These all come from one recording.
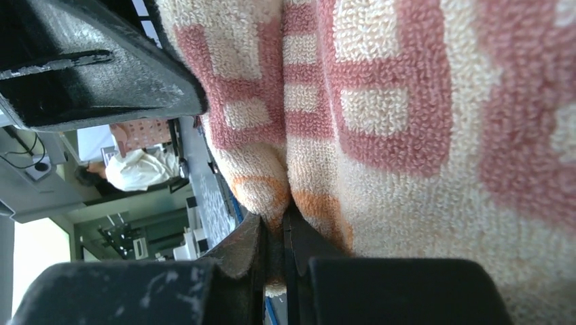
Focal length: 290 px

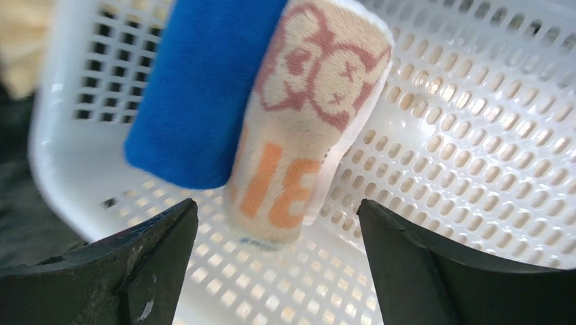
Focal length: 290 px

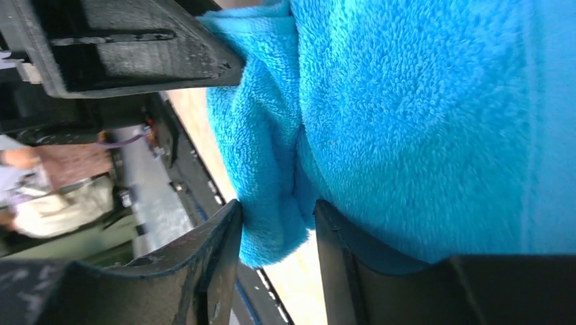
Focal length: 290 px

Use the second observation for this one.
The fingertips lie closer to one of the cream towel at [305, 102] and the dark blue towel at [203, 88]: the cream towel.
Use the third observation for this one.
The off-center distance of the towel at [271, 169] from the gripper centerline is 0.3 cm left.
